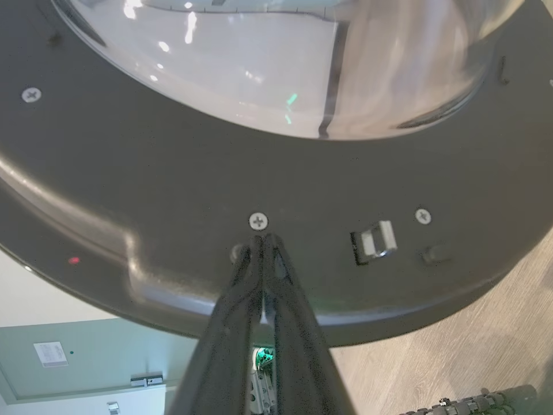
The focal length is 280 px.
camera-to-pixel 502,332 distance - 51 cm.
depth of pixel 401,357 - 75 cm.
pixel 497,392 depth value - 51 cm.
farther from camera (pixel 415,359 vs pixel 522,326) - Pixel 415,359.
pixel 464,386 depth value - 58 cm.
pixel 522,326 distance from pixel 541,361 - 6 cm.
pixel 541,361 distance to camera - 45 cm.
